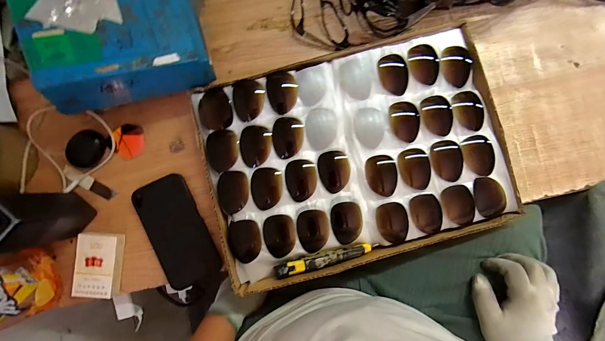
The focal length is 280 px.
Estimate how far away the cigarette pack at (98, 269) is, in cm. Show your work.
Edges: (98, 232), (98, 298)
Actual size parallel to the image plane ≈ 9.9 cm
Apparent size = 298 - 232 = 66 px
Distance = focal length * actual size / apparent size = 280 * 9.9 / 66 = 42.0 cm
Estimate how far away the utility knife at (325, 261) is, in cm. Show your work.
Edges: (273, 272), (377, 245)
Actual size parallel to the image plane ≈ 15.2 cm
Apparent size = sqrt((377 - 273)^2 + (272 - 245)^2) = 107 px
Distance = focal length * actual size / apparent size = 280 * 15.2 / 107 = 39.8 cm
